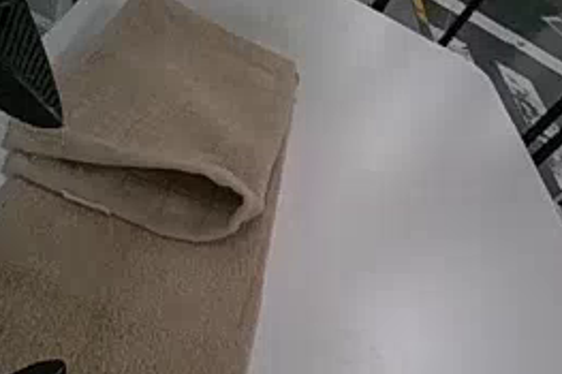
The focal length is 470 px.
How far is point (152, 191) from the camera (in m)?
0.302
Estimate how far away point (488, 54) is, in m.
4.219
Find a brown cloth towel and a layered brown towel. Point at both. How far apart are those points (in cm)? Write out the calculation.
Brown cloth towel: pixel (161, 154), depth ≈ 31.2 cm
Layered brown towel: pixel (60, 283), depth ≈ 24.1 cm
Difference across the image ≈ 8.9 cm
Depth difference = 31.2 - 24.1 = 7.1 cm
Straight-line distance = sqrt(difference across the image^2 + depth difference^2) = sqrt(8.9^2 + 7.1^2) = 11.4 cm
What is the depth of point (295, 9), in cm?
62.7
